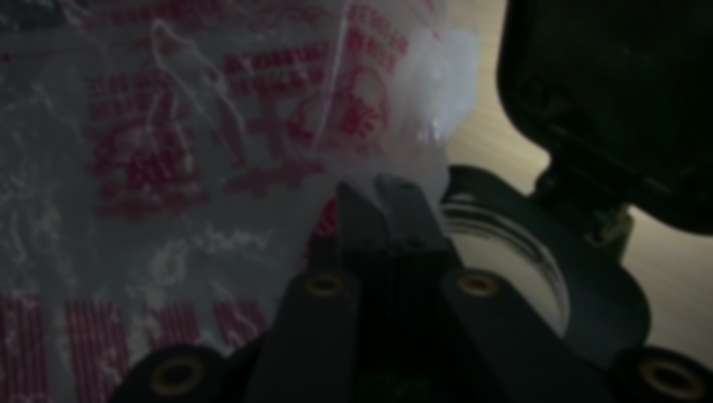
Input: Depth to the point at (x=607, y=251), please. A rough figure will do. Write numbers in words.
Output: Thirteen centimetres
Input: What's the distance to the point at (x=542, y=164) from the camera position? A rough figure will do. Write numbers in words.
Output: Twenty-five centimetres
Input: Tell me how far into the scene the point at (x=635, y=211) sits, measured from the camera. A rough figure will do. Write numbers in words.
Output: Twenty-two centimetres
